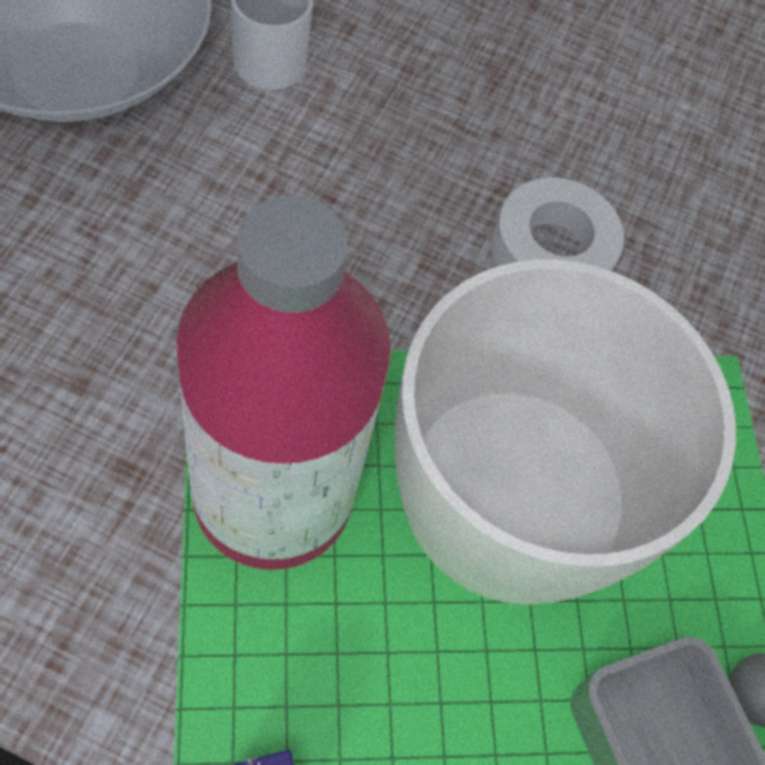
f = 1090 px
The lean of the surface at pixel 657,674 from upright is 90°.
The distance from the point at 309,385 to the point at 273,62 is 27.8 cm.
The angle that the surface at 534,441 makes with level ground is 0°.
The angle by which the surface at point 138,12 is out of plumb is 43°.
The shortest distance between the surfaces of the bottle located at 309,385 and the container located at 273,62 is 18.8 cm.
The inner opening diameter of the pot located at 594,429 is 11.5 cm.
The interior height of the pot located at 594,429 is 8.6 cm.
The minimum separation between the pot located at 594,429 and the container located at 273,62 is 18.5 cm.
